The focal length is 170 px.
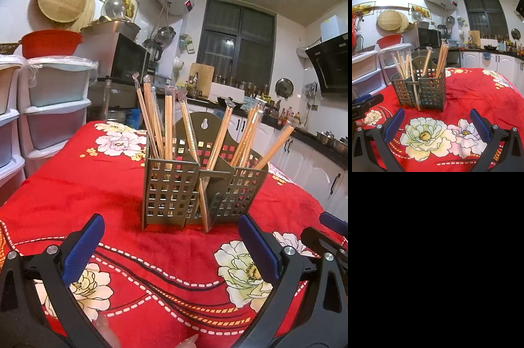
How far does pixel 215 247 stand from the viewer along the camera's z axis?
209mm

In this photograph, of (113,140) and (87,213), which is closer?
(87,213)

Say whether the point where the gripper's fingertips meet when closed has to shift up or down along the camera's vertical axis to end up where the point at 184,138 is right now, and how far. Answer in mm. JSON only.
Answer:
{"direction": "up", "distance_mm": 88}

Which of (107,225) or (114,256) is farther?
(107,225)

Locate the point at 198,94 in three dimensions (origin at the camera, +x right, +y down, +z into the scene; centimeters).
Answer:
(34.4, -108.8, 206.4)

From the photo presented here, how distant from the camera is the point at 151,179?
199 mm

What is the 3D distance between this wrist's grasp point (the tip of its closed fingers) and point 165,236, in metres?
0.104

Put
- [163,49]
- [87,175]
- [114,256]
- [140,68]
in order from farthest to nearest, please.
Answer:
[163,49], [140,68], [87,175], [114,256]

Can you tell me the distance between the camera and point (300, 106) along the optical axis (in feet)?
5.602

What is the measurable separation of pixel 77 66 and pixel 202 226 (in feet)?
2.125

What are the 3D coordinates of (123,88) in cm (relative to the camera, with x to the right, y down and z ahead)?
(-27.3, -46.7, 78.4)

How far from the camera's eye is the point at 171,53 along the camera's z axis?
169.8cm

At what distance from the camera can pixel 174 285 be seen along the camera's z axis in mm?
153

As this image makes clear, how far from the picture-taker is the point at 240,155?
259 mm

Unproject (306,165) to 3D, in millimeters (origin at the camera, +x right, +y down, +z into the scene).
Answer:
(980, -55, 932)

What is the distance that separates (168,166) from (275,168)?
571 millimetres

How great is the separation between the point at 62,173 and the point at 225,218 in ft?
1.078

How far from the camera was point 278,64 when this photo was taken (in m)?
1.658

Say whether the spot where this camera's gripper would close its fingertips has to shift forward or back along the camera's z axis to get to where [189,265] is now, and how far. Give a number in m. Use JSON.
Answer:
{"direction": "forward", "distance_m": 0.048}

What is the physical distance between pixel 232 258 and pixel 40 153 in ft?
2.105

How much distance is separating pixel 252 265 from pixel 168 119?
24.4cm

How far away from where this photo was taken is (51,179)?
26.4 cm

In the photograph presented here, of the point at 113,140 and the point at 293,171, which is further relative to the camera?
the point at 293,171

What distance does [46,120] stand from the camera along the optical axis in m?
0.438

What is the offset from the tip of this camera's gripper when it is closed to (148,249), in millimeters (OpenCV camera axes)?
(-29, 65, 63)

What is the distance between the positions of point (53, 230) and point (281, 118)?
2.426 meters

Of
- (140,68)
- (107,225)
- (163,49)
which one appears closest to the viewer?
(107,225)
